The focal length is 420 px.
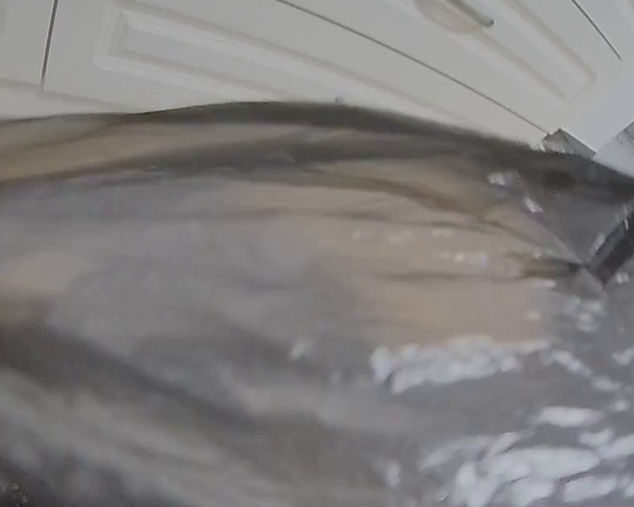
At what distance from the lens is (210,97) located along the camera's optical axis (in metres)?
0.470

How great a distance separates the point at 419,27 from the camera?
453mm

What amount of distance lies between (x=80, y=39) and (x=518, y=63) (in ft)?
1.850

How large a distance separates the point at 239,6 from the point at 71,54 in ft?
0.597

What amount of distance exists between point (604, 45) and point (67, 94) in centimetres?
76.0

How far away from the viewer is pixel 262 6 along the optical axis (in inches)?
14.91

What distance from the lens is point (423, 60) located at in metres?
0.503

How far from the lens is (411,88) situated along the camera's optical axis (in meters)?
0.547

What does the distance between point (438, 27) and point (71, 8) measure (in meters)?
0.405

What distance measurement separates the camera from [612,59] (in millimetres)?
589

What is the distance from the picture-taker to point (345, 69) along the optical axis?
0.487 metres

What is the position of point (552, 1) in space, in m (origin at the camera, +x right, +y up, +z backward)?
(0.313, 0.310, -0.457)

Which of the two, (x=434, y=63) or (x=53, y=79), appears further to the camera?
(x=434, y=63)

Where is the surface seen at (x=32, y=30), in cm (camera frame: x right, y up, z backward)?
(-27.0, 21.6, -31.4)

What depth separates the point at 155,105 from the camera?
1.488 feet

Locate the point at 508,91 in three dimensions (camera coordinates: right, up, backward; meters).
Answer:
(0.298, 0.239, -0.598)

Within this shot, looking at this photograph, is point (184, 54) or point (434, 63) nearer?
point (184, 54)

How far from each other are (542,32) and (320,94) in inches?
12.64

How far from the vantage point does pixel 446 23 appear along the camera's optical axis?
457mm

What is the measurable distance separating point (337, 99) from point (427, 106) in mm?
148
